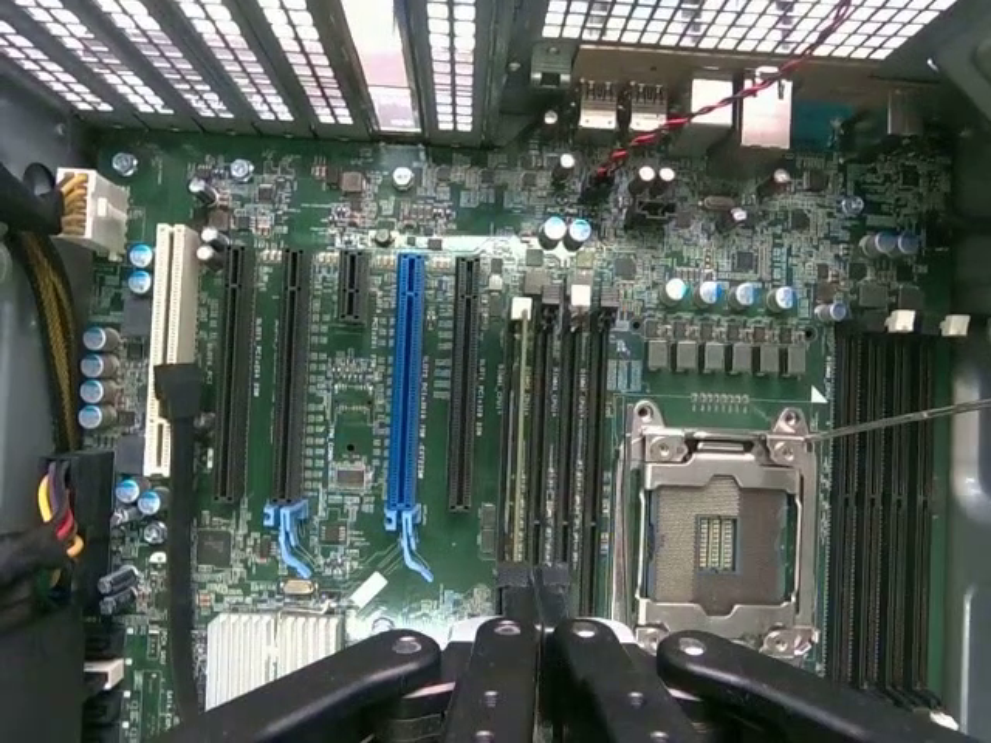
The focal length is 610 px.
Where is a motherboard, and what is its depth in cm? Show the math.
Pixel: (480, 362)
Edges: (87, 436), (946, 445)
Apparent span = sqrt((946 - 87)^2 + (445 - 436)^2) = 859 px
Actual span ≈ 32.0 cm
Distance = focal length * actual span / apparent span = 610 * 32.0 / 859 = 22.7 cm
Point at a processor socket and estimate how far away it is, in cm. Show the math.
Pixel: (728, 525)
Edges: (637, 528), (817, 531)
Apparent span = sqrt((817 - 637)^2 + (531 - 528)^2) = 180 px
Actual span ≈ 6.9 cm
Distance = focal length * actual span / apparent span = 610 * 6.9 / 180 = 23.4 cm
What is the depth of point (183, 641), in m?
0.21
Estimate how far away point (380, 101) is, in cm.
19.5
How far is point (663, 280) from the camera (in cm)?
22.8
